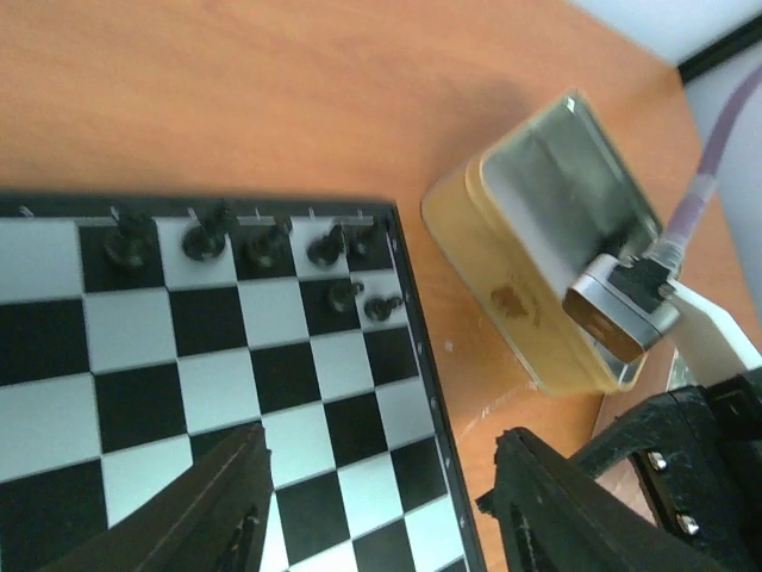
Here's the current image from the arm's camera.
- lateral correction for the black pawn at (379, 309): Left 2 mm.
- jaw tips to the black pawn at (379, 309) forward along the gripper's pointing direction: 153 mm.
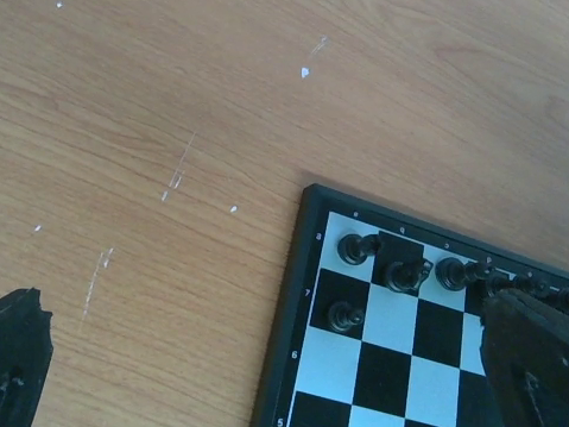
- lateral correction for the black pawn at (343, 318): Right 42 mm.
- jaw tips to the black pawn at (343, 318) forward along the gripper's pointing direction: 115 mm.
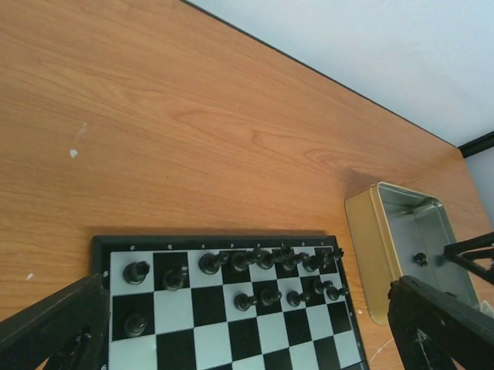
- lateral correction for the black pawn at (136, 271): Left 84 mm.
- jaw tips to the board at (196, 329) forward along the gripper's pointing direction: 103 mm.
